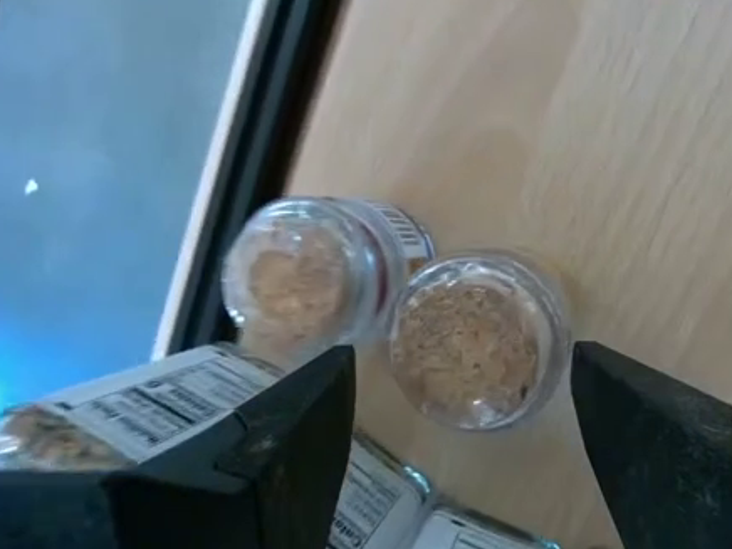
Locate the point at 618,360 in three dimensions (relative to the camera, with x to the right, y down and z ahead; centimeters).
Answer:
(4.3, 1.5, 9.0)

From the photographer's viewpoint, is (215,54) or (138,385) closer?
(138,385)

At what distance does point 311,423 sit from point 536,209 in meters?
0.108

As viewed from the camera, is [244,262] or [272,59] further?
[272,59]

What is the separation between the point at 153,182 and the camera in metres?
1.312

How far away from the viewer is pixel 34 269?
1497mm

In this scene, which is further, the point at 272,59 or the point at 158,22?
the point at 158,22

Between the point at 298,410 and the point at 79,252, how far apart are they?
5.017ft

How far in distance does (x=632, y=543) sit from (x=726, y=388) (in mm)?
84

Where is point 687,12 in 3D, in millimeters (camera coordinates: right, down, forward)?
(86, -70, 137)

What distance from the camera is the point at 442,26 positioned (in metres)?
0.163

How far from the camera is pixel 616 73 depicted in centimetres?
14.5

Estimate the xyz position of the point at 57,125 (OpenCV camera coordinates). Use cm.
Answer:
(-77.1, -37.6, 142.0)

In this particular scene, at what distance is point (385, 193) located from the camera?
6.89 inches

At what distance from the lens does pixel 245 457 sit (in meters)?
0.062

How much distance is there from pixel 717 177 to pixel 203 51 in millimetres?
1269

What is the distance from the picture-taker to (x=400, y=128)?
0.560 ft

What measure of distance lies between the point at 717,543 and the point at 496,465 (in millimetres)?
111

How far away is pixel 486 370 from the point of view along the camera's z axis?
0.106 metres

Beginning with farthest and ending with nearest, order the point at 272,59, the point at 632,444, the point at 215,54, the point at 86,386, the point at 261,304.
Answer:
the point at 215,54 → the point at 272,59 → the point at 86,386 → the point at 261,304 → the point at 632,444

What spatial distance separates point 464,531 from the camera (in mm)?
156

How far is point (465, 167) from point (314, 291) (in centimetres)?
7.0

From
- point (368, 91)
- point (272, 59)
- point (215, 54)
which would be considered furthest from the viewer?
point (215, 54)
